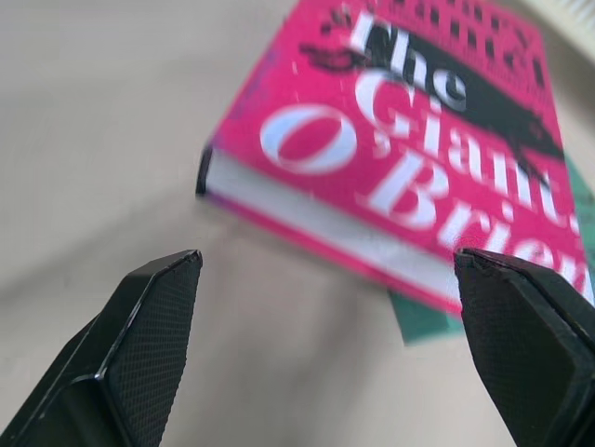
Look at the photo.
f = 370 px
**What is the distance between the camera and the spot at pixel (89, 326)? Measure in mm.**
64

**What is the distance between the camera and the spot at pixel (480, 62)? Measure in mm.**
205

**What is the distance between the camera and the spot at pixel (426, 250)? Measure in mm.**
132

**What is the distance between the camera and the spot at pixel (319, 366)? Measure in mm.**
147

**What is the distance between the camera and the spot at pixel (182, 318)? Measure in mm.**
88

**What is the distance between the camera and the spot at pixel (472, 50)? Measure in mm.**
210

